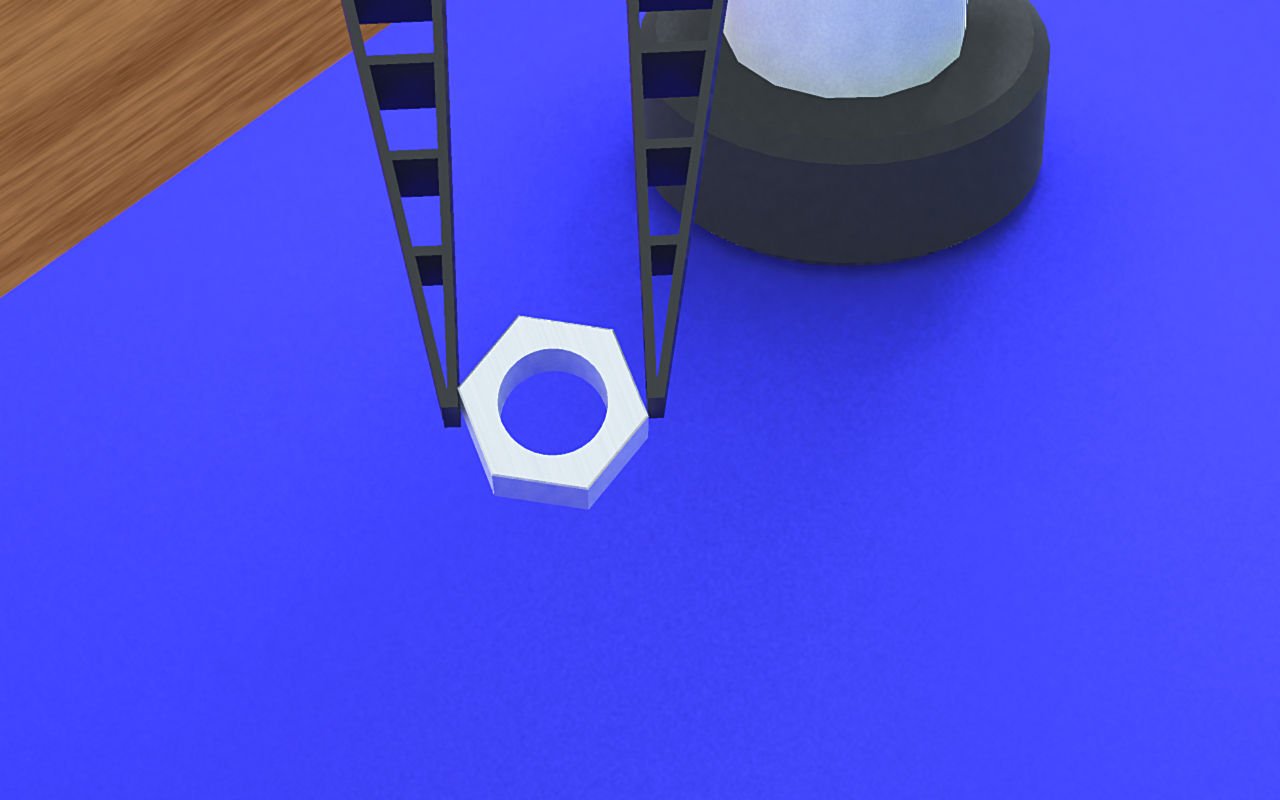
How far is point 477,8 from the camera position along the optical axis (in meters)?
1.06

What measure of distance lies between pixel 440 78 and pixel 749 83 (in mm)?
303

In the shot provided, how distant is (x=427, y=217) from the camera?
3.250 ft

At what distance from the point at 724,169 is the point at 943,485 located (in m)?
0.10

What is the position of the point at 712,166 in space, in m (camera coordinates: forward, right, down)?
(0.968, 0.016, -0.052)

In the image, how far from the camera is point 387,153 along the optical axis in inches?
26.44

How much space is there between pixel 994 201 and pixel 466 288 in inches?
4.74

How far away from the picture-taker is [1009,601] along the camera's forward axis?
88.9 centimetres

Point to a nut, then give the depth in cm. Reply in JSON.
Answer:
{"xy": [548, 353], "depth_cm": 67.0}

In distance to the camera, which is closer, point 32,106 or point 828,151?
point 828,151

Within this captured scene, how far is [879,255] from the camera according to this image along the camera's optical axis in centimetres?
97.0

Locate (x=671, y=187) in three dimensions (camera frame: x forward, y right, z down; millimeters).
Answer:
(985, 7, -48)

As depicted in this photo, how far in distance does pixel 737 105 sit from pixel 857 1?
0.120 feet

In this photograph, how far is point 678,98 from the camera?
3.184 feet

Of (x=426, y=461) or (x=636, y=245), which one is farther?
(x=636, y=245)

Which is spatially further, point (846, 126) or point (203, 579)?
point (846, 126)

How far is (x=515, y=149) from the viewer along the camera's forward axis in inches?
39.81

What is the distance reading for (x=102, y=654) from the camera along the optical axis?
876mm
